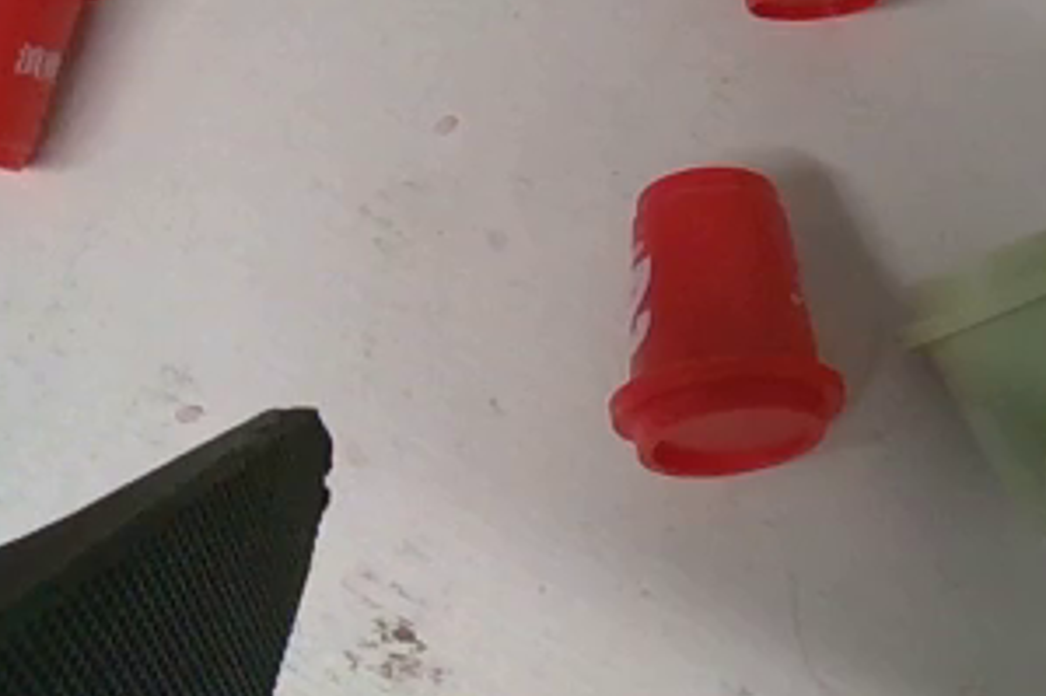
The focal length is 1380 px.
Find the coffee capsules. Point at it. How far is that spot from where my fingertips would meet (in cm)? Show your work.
Where the fingertips would meet: pixel (635, 448), depth ≈ 14.9 cm
Coffee capsules: pixel (715, 327), depth ≈ 20.6 cm
Forward = object depth − fingertip depth = 20.6 − 14.9 = 5.7 cm
Right of the fingertips ≈ 1.0 cm
Down from the fingertips ≈ -1.1 cm
Distance = √(forward² + right² + down²) = √(5.7² + 1.0² + (-1.1)²) = 5.9 cm
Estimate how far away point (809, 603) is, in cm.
22.4
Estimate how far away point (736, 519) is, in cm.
22.8
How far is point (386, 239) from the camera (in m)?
0.245
